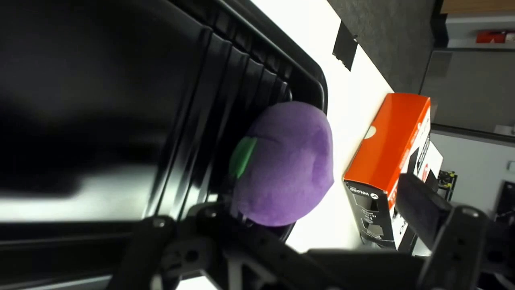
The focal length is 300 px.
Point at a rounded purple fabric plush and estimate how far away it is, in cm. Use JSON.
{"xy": [288, 164], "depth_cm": 17.2}
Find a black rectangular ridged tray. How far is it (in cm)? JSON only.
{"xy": [121, 100], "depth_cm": 14.0}
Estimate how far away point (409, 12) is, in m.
2.65
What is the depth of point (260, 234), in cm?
9.5
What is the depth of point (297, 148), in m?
0.17
